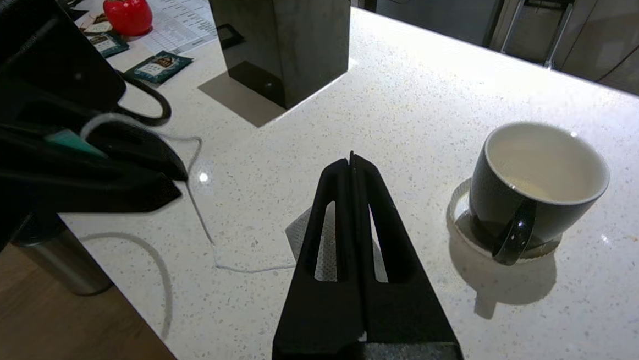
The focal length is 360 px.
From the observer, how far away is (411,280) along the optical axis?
80mm

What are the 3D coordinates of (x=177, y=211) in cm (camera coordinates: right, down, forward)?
(-15.9, 3.5, 38.9)

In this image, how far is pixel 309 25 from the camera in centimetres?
43.0

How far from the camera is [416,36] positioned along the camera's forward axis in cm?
60.4

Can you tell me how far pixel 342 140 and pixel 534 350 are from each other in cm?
29.4

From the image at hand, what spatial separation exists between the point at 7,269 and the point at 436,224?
163.2cm

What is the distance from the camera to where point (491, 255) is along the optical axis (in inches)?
11.79

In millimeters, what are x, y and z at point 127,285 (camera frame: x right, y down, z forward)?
(-185, 101, 333)

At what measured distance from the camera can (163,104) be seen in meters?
0.506

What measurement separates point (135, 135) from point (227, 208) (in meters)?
0.287

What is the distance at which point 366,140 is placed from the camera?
45.0cm

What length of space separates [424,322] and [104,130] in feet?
0.338

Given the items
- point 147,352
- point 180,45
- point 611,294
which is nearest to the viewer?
point 611,294

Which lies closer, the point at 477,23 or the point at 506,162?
the point at 506,162

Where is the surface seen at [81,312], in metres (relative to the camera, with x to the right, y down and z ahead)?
(-0.813, 0.452, 1.175)

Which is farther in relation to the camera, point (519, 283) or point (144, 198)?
point (519, 283)

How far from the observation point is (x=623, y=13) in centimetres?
114.0

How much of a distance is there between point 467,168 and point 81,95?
1.248ft

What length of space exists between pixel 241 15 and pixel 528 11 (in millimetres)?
1097

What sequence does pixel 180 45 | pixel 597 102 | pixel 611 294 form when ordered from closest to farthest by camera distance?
pixel 611 294 → pixel 597 102 → pixel 180 45

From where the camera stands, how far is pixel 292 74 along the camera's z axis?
45.7 centimetres

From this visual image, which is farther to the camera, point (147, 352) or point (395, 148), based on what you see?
point (147, 352)

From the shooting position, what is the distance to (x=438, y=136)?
0.451 m
